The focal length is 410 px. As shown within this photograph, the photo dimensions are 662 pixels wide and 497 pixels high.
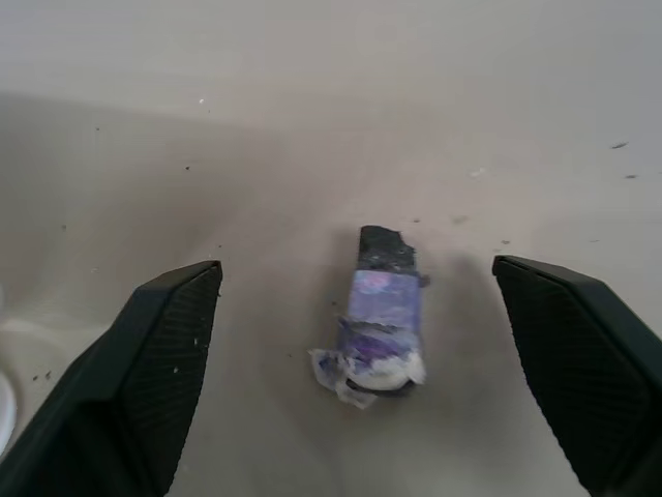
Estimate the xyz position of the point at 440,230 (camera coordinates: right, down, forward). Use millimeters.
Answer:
(33, -5, 119)

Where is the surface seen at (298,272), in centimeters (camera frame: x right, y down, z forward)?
(-0.8, 0.7, 11.7)

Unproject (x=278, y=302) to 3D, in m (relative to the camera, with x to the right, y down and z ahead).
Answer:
(-0.013, 0.015, 0.111)

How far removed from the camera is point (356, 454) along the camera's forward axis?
9.2 cm

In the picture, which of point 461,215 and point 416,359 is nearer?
point 416,359

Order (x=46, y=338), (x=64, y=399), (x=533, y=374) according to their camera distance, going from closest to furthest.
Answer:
(x=64, y=399)
(x=533, y=374)
(x=46, y=338)

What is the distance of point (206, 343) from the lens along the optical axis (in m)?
0.088

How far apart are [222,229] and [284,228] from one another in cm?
1.9

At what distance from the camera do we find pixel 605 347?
63 mm

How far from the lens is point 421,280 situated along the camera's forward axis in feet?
0.367

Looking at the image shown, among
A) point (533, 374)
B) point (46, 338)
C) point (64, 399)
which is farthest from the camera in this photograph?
point (46, 338)

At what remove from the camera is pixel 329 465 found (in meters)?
0.090

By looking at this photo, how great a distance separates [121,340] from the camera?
0.062 m

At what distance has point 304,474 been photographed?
8.9cm

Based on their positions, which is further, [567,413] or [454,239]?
[454,239]

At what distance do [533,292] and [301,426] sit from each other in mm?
59

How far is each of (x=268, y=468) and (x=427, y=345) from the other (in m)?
0.047

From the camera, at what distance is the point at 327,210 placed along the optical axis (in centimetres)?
12.6

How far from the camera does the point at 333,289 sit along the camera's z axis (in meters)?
0.114

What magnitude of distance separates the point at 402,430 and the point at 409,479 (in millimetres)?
10

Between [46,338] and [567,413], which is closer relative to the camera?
[567,413]

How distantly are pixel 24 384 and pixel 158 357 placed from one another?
0.231ft

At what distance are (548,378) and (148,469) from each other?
0.237 ft
